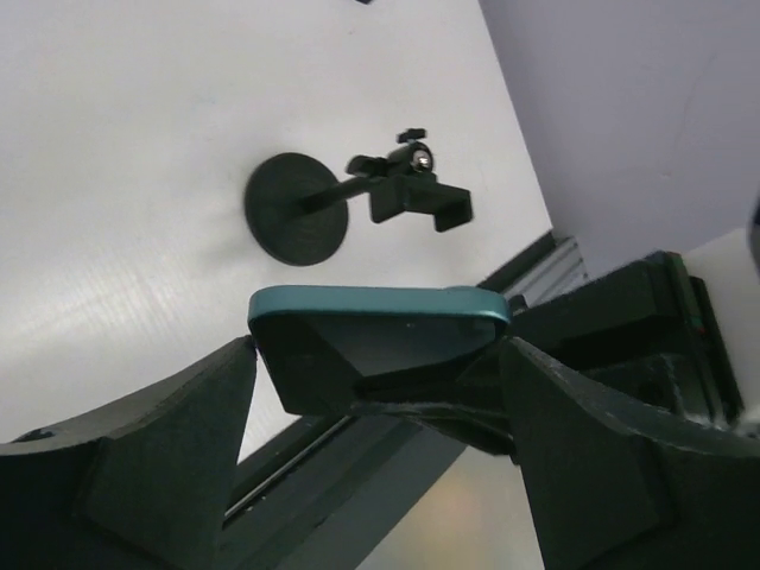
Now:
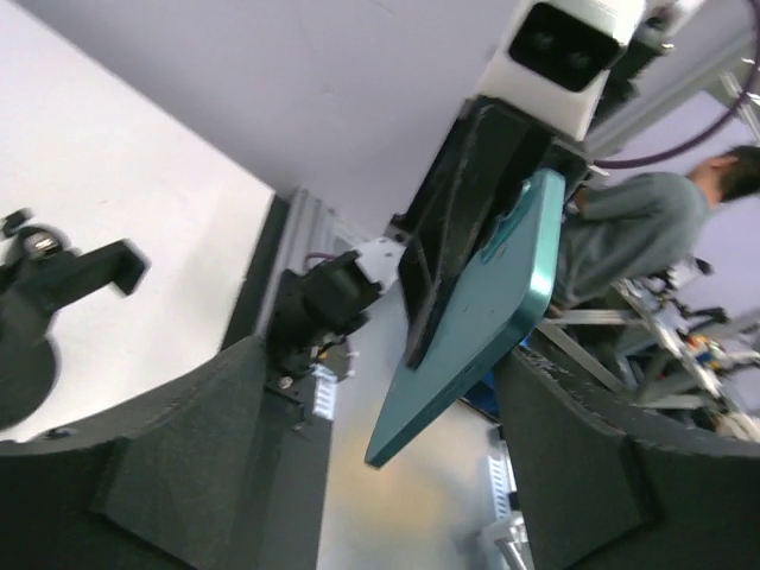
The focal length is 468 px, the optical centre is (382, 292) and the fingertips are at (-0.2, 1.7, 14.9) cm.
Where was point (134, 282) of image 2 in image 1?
[453, 225]
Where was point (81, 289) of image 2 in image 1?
[422, 206]
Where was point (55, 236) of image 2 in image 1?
[430, 160]
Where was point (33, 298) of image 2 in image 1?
[401, 192]
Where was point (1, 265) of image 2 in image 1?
[384, 159]
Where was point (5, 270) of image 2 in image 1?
[385, 163]
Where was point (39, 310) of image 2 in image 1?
[399, 202]
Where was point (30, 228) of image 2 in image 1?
[422, 145]
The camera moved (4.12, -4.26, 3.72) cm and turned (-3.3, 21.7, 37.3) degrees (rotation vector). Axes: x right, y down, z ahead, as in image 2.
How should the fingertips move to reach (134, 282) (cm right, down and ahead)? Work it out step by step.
Same point in image 1: (453, 225)
Lens distortion: small
With the camera's turn undone = (453, 225) rotated by (3.3, -21.7, -37.3) degrees = (218, 223)
Disparity in x = 218 − 134 = 84 px
Pixels from centre = 218 − 382 = -164 px
Depth = (focal length × move right − pixels from centre × move ahead) ÷ disparity = (468 × 4.12 − (-164) × 3.72) ÷ 84 = (1928.16 − (-610.08)) ÷ 84 = 2538.24 ÷ 84 = 30.2 cm
Right of the camera ≈ -16.2 cm
Down from the camera ≈ -0.7 cm
Offset = (right, down, depth) − fingertips = (-16.2, -0.7, 30.2) − (-0.2, 1.7, 14.9) = (-16.0, -2.4, 15.3) cm
Between the fingers? no
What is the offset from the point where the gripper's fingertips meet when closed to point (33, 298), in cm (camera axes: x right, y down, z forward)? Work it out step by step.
Same point in image 1: (401, 192)
Lens distortion: small
With the camera's turn undone = (401, 192) rotated by (3.3, -21.7, -37.3) degrees = (147, 225)
Disparity in x = 147 − 33 = 114 px
Pixels from centre = 147 − 382 = -235 px
Depth = (focal length × move right − pixels from centre × move ahead) ÷ disparity = (468 × 4.12 − (-235) × 3.72) ÷ 114 = (1928.16 − (-874.2)) ÷ 114 = 2802.36 ÷ 114 = 24.6 cm
Right of the camera ≈ -18.6 cm
Down from the camera ≈ 0.3 cm
Offset = (right, down, depth) − fingertips = (-18.6, 0.3, 24.6) − (-0.2, 1.7, 14.9) = (-18.4, -1.4, 9.7) cm
Between the fingers? no
